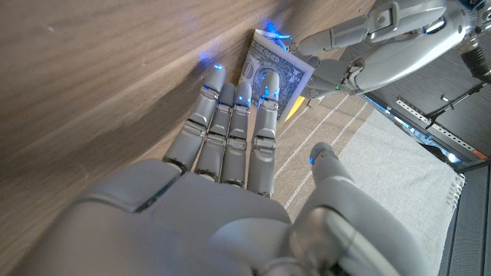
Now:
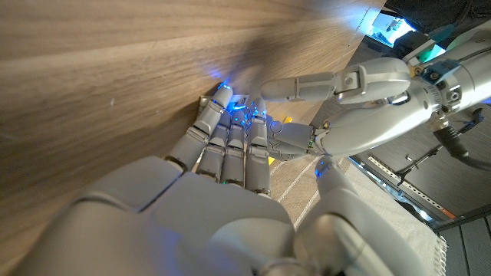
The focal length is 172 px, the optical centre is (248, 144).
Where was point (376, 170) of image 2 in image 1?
[404, 114]
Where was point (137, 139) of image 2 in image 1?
hidden
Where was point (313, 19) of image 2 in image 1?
out of view
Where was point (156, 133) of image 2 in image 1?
hidden
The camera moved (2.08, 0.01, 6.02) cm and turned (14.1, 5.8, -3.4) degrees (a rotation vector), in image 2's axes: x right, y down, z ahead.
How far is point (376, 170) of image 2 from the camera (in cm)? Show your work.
Match in image 1: (404, 114)
Lens distortion: small
Corrected for the turn = (404, 114) rotated by (-14.1, -5.8, 3.4) degrees = (374, 165)
Shift in y = 165 - 170 = -5 px, too small to triangulate
Depth: about 217.7 cm
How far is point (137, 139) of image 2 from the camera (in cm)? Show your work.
Match in image 1: hidden, so can't triangulate
Depth: about 12.5 cm
